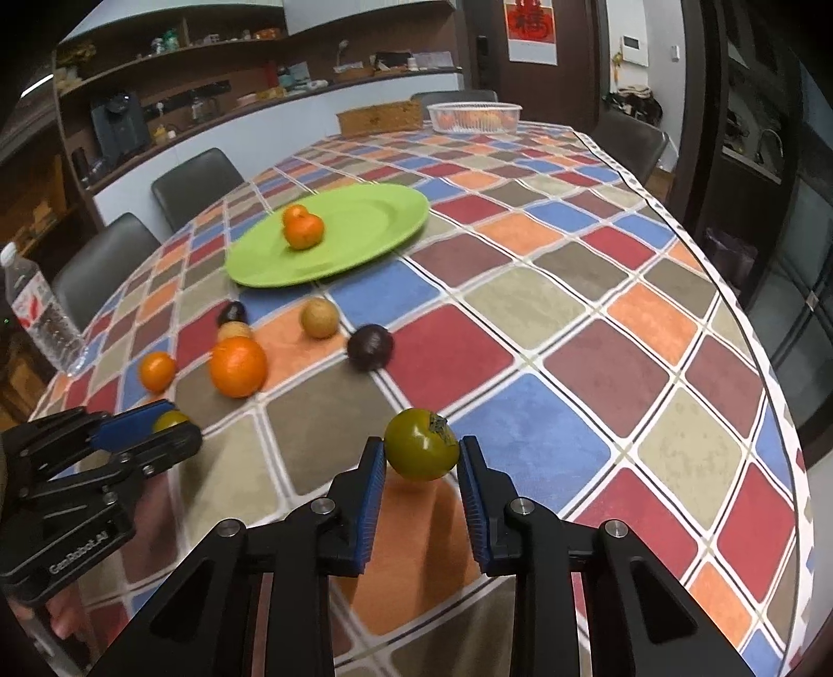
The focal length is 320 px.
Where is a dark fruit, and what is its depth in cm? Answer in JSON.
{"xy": [371, 341], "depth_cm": 17.8}
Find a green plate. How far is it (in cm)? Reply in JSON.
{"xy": [368, 220], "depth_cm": 31.9}
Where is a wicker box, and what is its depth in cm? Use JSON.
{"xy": [400, 116], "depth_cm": 75.2}
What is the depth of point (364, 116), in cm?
76.0
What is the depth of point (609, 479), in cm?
12.8
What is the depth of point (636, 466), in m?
0.13
